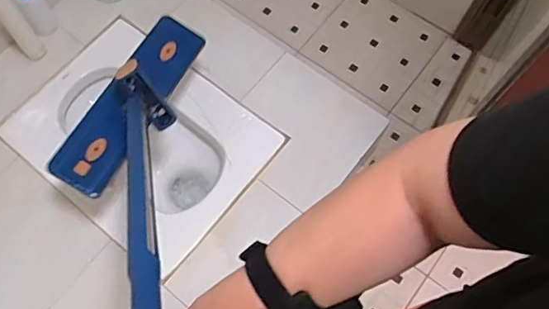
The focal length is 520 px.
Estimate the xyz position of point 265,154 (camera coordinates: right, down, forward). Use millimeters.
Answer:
(-21, 1, 1183)

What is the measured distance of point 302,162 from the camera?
1.188 m

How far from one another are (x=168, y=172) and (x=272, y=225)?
1.066 ft

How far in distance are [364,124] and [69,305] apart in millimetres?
742

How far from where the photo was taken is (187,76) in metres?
1.258

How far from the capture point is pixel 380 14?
1.512 m

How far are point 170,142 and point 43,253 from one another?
38.6cm

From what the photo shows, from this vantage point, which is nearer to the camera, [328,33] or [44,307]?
[44,307]

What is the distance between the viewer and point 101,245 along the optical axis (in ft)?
3.550

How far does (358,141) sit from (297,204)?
203 mm

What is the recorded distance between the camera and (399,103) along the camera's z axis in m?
1.409

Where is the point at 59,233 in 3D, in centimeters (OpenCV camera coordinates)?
(-45.7, 16.8, 109.0)

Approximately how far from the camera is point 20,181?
111.8 cm

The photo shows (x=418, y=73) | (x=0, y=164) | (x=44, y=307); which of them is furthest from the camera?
(x=418, y=73)

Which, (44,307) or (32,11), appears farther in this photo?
(32,11)

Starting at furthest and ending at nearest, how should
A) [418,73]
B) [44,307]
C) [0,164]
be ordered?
[418,73] > [0,164] > [44,307]

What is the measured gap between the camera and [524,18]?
1.294 m

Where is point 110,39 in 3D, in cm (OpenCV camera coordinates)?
(-41.8, -29.3, 130.0)

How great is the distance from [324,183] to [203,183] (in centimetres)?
31.5

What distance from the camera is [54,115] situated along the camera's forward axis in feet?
4.006

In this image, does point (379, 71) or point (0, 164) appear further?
point (379, 71)

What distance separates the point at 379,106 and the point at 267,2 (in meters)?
0.450

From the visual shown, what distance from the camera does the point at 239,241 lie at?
1.115m
